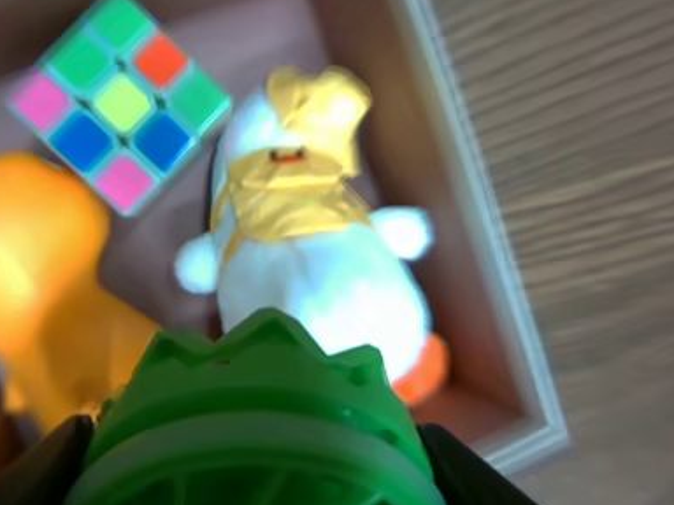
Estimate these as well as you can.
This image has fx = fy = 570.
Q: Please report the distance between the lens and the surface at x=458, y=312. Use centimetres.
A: 22.6 cm
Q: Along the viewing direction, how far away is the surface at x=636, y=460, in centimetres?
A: 31.7 cm
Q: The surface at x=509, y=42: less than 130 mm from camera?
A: no
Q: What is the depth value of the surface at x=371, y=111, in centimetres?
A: 23.3 cm
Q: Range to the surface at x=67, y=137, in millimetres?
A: 183 mm
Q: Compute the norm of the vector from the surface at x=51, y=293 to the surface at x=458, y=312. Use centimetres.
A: 14.9 cm
